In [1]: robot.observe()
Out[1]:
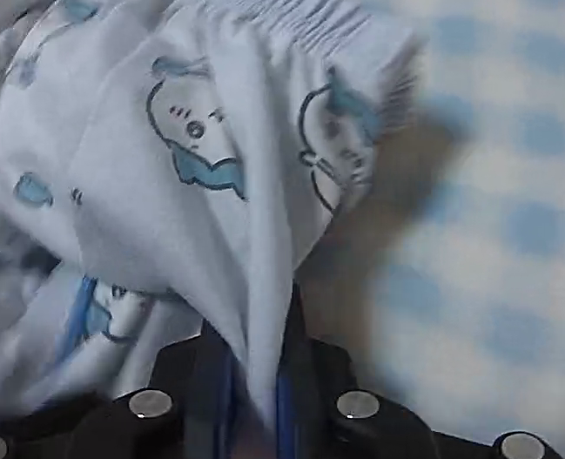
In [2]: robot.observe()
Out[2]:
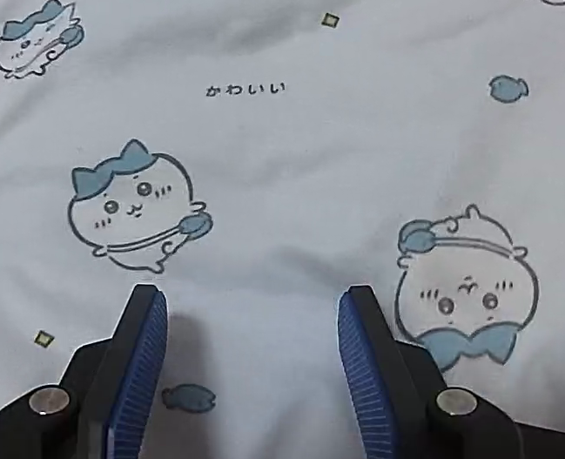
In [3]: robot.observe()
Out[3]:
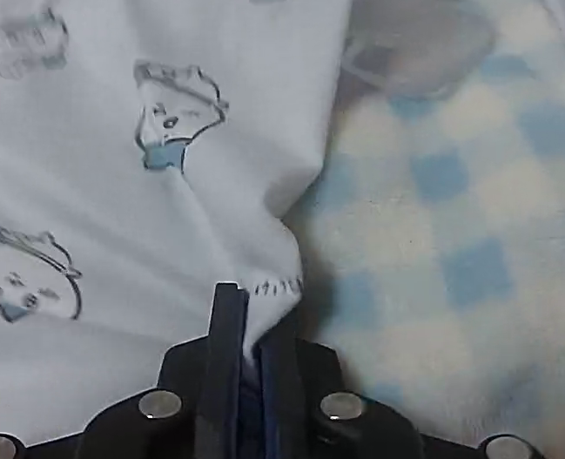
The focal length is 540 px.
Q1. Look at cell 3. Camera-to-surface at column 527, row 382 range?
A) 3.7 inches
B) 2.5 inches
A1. A

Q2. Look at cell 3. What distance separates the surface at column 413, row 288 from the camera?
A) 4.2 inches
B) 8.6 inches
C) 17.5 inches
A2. A

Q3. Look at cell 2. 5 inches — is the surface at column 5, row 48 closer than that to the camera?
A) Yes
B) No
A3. B

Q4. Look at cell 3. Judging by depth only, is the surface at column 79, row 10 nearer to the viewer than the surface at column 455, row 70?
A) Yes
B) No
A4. B

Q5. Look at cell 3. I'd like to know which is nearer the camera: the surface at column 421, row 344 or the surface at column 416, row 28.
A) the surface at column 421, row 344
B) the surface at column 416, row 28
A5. A

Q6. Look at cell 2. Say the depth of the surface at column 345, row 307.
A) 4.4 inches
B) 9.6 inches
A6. A

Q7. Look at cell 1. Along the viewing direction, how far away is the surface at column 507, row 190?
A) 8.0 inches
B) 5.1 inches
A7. B

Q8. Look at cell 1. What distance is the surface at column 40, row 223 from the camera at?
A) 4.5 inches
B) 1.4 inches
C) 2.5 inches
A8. A

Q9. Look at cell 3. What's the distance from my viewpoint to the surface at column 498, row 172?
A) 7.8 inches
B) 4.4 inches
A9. B

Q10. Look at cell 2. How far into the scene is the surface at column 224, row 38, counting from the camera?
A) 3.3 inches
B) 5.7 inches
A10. B

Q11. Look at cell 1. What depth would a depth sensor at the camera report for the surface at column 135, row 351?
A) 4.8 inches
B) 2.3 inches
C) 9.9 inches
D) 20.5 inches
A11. A

